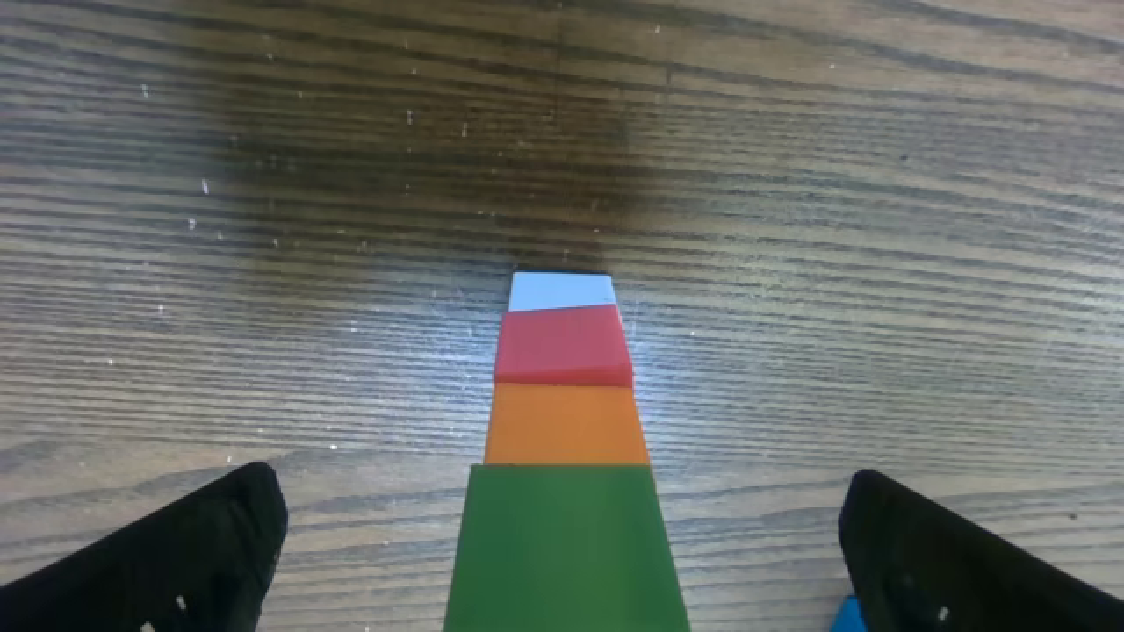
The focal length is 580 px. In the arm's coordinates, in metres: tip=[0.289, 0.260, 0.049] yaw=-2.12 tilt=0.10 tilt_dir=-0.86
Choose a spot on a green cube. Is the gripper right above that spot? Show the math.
Green cube: at (562, 545)
Where the gripper would land: (557, 339)
Gap right in the image ~ 0.000 m
Gap up in the image ~ 0.012 m (measured parallel to the ground, though from here the point appears below the landing spot)
Image right, in the arm's axes = (cos(yaw), sin(yaw)) = (cos(-2.12), sin(-2.12)) = (-0.522, -0.853)
Image up, in the arm's axes = (-sin(yaw), cos(yaw)) = (0.853, -0.522)
Move = gap right * image right + gap up * image up = 0.000 * (-0.522, -0.853) + 0.012 * (0.853, -0.522) = (0.010, -0.006) m
Target = tip + move = (0.289, 0.260) + (0.010, -0.006) = (0.299, 0.254) m
Distance to move = sqrt(0.010**2 + (-0.006)**2) = 0.012 m
Lined up (within 0.02 m)? 0.012 < 0.02, so yes
